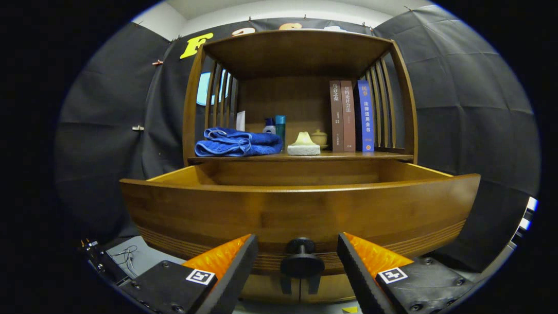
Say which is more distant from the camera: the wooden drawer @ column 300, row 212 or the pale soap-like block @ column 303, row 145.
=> The pale soap-like block.
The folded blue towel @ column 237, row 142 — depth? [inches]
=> 14.1 inches.
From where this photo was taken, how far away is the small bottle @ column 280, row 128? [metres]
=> 0.585 metres.
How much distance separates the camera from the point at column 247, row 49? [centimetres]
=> 40.3 centimetres.
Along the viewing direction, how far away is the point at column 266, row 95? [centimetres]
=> 65.9 centimetres.
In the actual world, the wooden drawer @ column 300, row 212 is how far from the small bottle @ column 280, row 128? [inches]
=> 18.8 inches.
